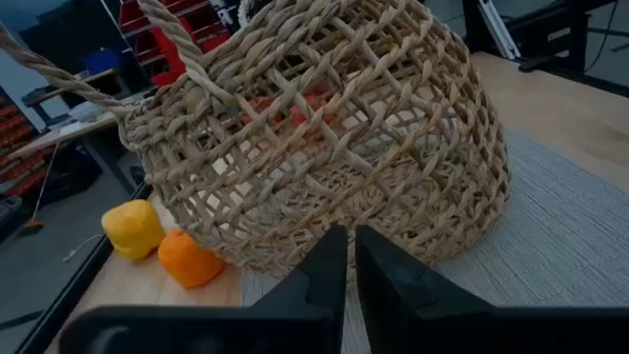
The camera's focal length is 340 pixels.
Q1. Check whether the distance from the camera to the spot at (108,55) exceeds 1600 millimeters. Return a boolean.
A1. True

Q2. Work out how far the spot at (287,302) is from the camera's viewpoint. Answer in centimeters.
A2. About 6.0 centimeters

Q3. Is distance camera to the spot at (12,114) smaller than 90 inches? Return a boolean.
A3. False

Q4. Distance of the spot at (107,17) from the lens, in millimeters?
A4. About 3626 millimeters

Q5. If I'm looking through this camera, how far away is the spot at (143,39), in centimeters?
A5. About 358.3 centimeters

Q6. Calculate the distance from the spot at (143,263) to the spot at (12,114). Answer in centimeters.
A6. About 436.4 centimeters

